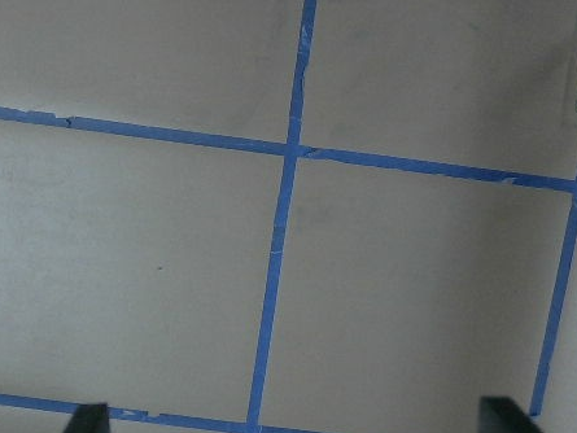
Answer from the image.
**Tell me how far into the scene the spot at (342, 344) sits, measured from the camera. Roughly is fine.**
512 millimeters.

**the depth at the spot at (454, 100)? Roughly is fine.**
489 millimeters.

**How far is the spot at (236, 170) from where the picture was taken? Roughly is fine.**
483 millimeters.

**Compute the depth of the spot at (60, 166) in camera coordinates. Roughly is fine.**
472 millimeters.

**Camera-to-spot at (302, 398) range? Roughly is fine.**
516 millimeters.

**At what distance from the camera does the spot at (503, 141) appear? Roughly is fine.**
497 millimeters.

